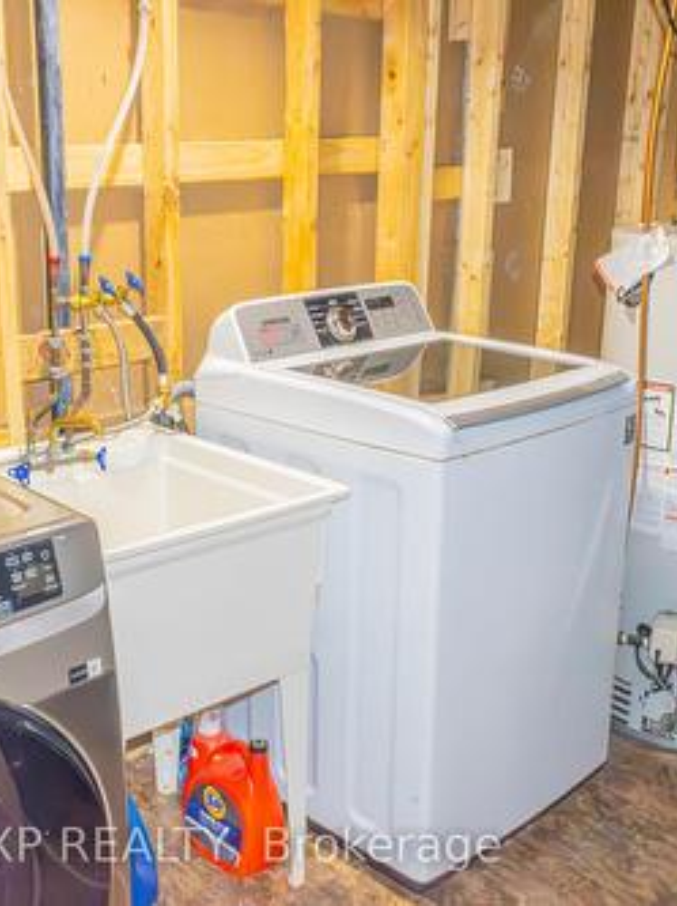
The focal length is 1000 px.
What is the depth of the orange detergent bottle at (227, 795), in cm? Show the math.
Edges: (233, 737), (234, 876)
Real size ≈ 28.1 cm
Size in the image = √((234 − 233)² + (876 − 737)²) = 139 px
Distance = focal length × real size ÷ size in the image = 1000 × 28.1 ÷ 139 = 202.2 cm
